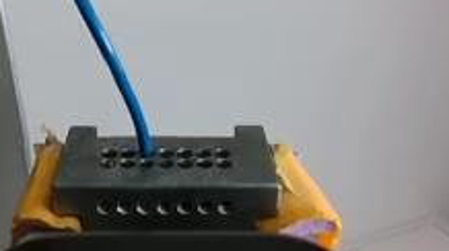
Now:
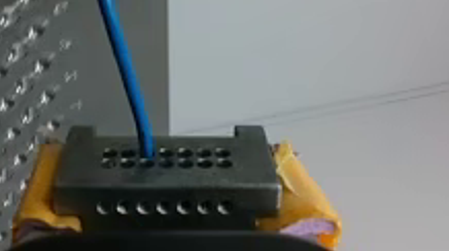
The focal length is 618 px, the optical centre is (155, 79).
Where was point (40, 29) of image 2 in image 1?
out of view
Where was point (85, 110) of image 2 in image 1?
out of view
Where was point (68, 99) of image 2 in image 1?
out of view
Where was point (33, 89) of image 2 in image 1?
out of view
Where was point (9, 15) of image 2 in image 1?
out of view
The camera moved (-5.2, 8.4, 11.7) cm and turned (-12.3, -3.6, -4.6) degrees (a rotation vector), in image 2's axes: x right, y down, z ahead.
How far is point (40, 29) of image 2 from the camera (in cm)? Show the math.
In image 1: out of view, so can't triangulate
Estimated depth ≈ 27.9 cm
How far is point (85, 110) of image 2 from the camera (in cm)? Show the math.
In image 1: out of view, so can't triangulate
Estimated depth ≈ 31.6 cm
